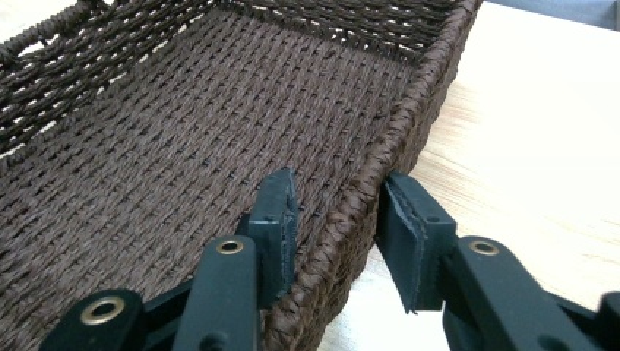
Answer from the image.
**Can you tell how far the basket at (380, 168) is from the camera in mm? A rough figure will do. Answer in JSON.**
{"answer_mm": 95}

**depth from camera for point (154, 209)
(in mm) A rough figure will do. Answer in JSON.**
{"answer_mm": 205}

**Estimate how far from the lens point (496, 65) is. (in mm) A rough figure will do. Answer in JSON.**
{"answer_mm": 300}

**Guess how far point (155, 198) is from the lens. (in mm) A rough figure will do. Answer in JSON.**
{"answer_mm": 210}

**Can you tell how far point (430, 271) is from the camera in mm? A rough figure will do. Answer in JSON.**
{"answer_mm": 73}

